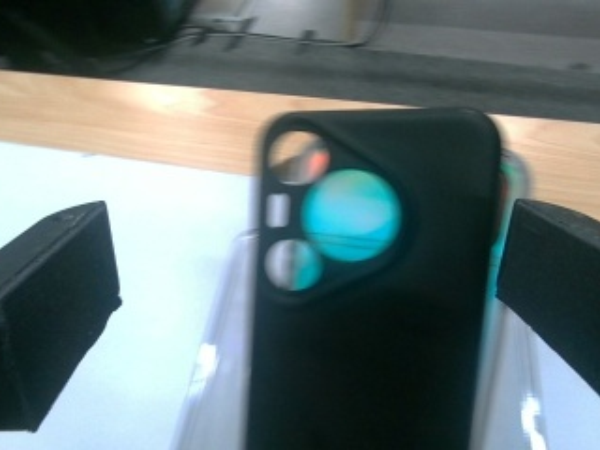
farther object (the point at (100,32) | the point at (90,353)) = the point at (100,32)
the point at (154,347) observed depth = 20.8 centimeters
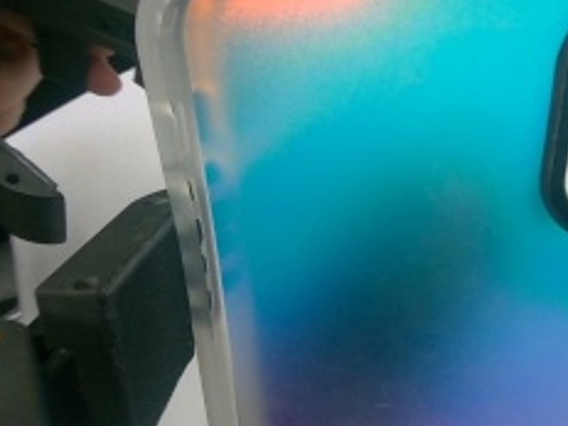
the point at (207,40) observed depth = 7.3 centimeters
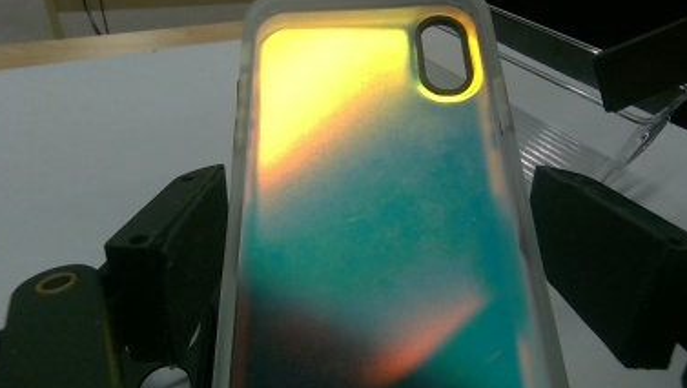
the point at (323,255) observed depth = 8.1 centimeters
